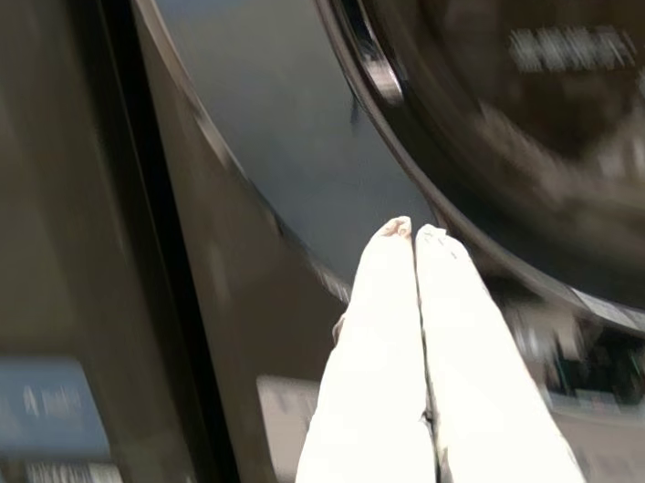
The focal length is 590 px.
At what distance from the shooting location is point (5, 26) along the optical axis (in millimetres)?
392

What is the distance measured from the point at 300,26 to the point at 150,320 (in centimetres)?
27.4

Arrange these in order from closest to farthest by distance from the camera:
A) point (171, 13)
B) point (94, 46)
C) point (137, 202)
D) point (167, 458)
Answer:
point (171, 13) → point (94, 46) → point (137, 202) → point (167, 458)

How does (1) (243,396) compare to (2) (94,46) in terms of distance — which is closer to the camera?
(2) (94,46)

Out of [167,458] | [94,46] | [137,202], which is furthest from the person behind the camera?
[167,458]

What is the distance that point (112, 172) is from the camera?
0.440 m

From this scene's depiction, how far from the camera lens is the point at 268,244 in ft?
1.310

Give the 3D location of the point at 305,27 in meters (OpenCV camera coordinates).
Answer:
(-0.009, -0.118, 0.342)

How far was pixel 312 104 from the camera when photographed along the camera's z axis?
359mm

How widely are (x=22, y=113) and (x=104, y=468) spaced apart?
31.8 centimetres

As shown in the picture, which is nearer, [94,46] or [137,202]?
[94,46]

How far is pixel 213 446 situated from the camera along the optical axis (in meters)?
0.576

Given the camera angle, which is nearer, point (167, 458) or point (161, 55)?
point (161, 55)

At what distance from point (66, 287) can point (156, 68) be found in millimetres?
189

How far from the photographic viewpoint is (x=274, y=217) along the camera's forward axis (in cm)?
39.1

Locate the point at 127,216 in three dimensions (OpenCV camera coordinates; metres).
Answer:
(-0.145, -0.018, 0.458)

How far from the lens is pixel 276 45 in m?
0.351

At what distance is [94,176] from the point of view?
0.439 meters

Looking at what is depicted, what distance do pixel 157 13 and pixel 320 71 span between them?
0.328ft

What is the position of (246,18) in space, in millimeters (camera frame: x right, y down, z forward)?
(-42, -125, 347)

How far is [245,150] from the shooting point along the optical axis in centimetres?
37.9

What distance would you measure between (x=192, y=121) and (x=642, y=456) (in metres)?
0.372
